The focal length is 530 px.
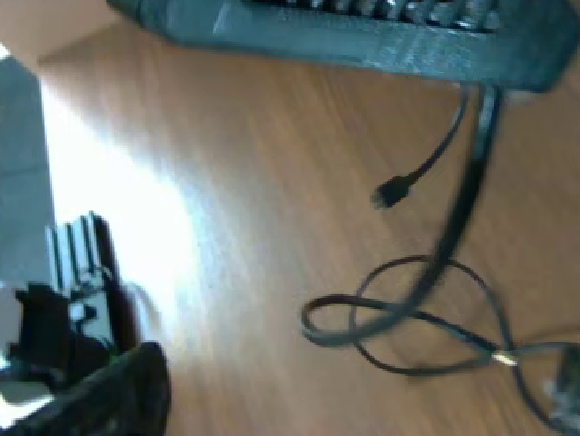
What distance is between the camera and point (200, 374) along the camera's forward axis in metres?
0.578

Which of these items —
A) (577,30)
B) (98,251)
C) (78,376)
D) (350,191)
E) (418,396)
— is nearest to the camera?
(577,30)

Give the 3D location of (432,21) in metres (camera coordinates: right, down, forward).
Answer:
(0.027, -0.037, 0.096)

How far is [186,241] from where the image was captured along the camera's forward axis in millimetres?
660

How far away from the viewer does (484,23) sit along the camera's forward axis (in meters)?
0.093

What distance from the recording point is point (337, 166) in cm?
64.1

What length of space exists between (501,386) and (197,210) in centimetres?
40.3

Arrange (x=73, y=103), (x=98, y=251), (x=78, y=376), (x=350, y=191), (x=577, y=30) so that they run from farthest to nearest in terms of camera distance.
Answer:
(x=73, y=103), (x=98, y=251), (x=350, y=191), (x=78, y=376), (x=577, y=30)

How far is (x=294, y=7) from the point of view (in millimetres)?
99

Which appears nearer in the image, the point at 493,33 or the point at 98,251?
the point at 493,33

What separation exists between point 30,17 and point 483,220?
73.8 cm

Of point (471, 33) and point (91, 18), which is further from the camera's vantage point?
point (91, 18)

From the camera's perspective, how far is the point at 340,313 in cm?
55.8

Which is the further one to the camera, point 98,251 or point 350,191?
point 98,251

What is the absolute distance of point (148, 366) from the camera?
92 mm

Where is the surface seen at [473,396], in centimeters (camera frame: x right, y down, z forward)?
(17.1, 16.6, 48.1)

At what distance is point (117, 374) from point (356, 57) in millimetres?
68

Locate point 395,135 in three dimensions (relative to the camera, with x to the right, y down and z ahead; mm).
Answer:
(131, -101, 635)

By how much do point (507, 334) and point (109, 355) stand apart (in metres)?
0.407

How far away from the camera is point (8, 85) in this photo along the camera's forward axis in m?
2.347

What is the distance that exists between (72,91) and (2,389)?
519mm

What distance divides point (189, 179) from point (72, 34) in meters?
0.384

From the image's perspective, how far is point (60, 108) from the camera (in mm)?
841
